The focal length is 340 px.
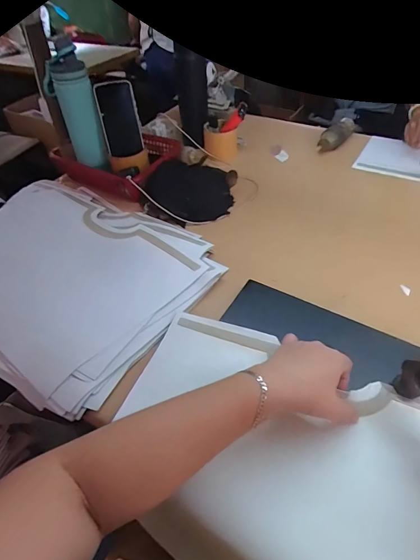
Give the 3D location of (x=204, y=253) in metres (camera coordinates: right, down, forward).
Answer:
(-0.010, -0.044, 0.575)

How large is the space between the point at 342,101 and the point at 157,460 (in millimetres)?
1519

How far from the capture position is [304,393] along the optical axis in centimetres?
34.1

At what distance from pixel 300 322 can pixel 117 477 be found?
1.153 ft

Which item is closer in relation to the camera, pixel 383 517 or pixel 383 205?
pixel 383 517

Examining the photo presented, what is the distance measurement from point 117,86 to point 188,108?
207 millimetres

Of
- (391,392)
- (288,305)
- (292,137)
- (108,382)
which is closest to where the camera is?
(391,392)

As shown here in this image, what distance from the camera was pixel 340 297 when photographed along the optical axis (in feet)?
1.81

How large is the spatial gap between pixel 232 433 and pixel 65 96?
2.240ft

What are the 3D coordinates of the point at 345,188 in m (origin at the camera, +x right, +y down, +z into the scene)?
(0.298, -0.202, 0.744)

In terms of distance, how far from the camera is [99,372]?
44.4 cm

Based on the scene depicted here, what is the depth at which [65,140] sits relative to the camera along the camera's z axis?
0.78m

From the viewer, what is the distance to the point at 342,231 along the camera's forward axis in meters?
0.65

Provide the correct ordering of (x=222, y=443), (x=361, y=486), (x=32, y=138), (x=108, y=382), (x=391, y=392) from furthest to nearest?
(x=32, y=138), (x=108, y=382), (x=391, y=392), (x=361, y=486), (x=222, y=443)

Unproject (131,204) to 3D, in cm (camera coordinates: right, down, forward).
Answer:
(-16.7, -16.0, 71.6)

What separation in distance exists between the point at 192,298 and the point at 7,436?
38.8 centimetres

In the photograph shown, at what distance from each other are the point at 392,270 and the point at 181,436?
1.530 feet

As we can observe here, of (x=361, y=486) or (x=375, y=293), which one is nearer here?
(x=361, y=486)

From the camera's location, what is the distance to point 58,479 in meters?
0.25

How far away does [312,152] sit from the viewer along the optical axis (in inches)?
33.20

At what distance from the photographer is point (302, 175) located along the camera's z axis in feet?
2.56

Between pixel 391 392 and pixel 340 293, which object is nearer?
pixel 391 392

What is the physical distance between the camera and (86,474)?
0.26m
